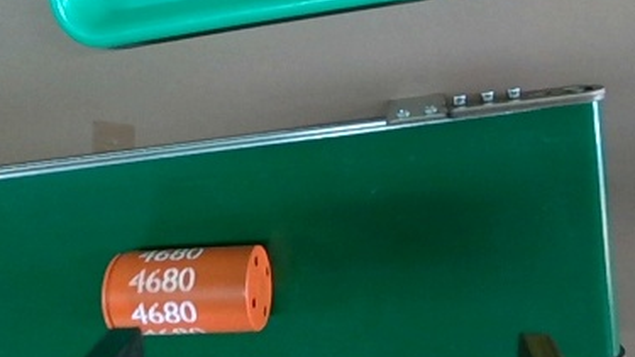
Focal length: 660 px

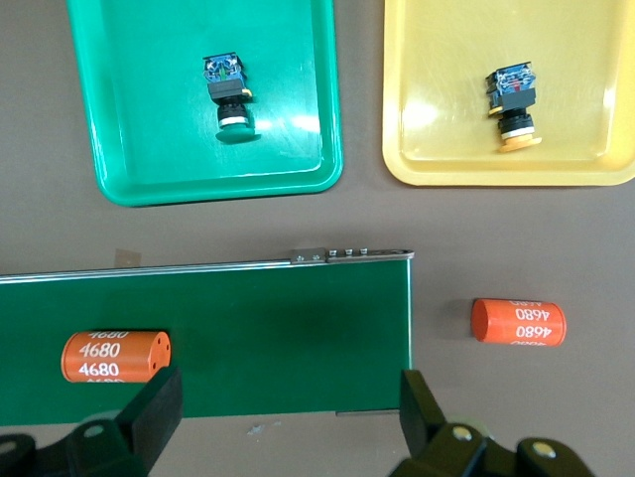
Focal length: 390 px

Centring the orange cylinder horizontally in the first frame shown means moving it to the right.
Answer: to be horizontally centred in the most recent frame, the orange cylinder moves right.
